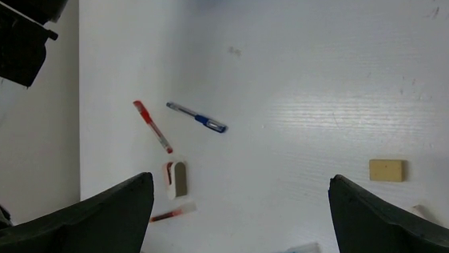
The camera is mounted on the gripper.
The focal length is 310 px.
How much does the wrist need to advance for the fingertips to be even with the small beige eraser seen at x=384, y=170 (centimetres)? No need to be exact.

Along where the gripper points, the separation between its tips and the small beige eraser seen at x=384, y=170 is 10 centimetres.

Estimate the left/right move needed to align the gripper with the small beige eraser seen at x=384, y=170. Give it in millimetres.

The lateral move that lines the hand up with the small beige eraser seen at x=384, y=170 is 142 millimetres to the right.

